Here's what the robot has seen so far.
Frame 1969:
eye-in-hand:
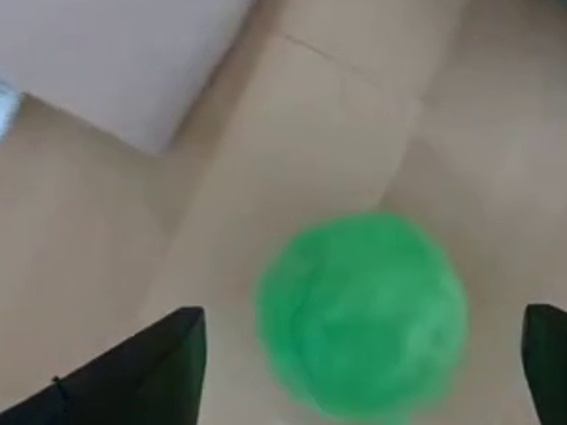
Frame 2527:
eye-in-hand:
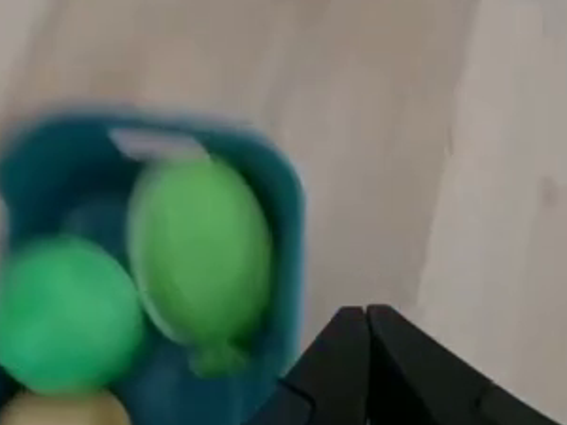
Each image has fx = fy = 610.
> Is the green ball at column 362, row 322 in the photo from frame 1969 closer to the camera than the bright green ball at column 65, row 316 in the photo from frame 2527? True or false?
True
